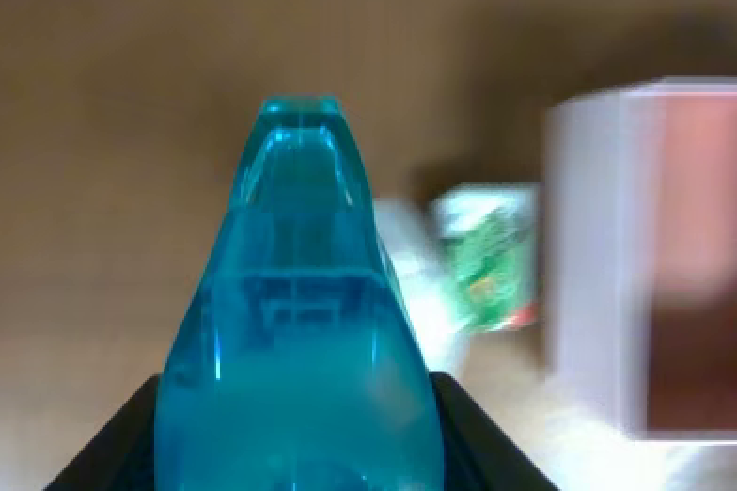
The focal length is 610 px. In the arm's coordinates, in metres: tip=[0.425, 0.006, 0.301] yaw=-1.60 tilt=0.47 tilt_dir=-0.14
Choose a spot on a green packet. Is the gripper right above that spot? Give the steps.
Green packet: at (486, 215)
Spot straight below the gripper: (279, 246)
Offset right in the image ≈ 0.128 m
Offset up in the image ≈ 0.023 m
Image right, in the arm's axes = (cos(yaw), sin(yaw)) = (cos(-1.60), sin(-1.60)) = (-0.029, -1.000)
Image up, in the arm's axes = (-sin(yaw), cos(yaw)) = (1.000, -0.029)
Move = offset right × image right + offset up × image up = 0.128 × (-0.029, -1.000) + 0.023 × (1.000, -0.029) = (0.019, -0.129) m
New position = tip + move = (0.425, 0.006) + (0.019, -0.129) = (0.444, -0.123) m
Length of the move = √(0.019² + (-0.129)²) = 0.130 m
Lined up (within 0.02 m)? 0.130 ≥ 0.02, so no
